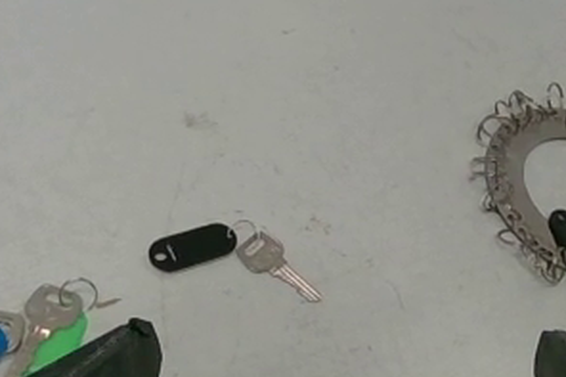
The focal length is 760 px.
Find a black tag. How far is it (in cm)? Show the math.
Pixel: (207, 243)
Opposite edges: (152, 259), (234, 236)
Size in pixels = sqrt((234 - 152)**2 + (259 - 236)**2) = 85 px
Actual size ~ 4.6 cm
Distance = focal length * actual size / size in pixels = 760 * 4.6 / 85 = 41.1 cm
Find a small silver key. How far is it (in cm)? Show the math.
Pixel: (262, 253)
Opposite edges: (245, 243), (320, 293)
Size in pixels = sqrt((320 - 245)**2 + (293 - 243)**2) = 90 px
Actual size ~ 5.0 cm
Distance = focal length * actual size / size in pixels = 760 * 5.0 / 90 = 42.2 cm
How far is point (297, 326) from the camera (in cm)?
40.5
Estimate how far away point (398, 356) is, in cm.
41.3
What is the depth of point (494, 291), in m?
0.451
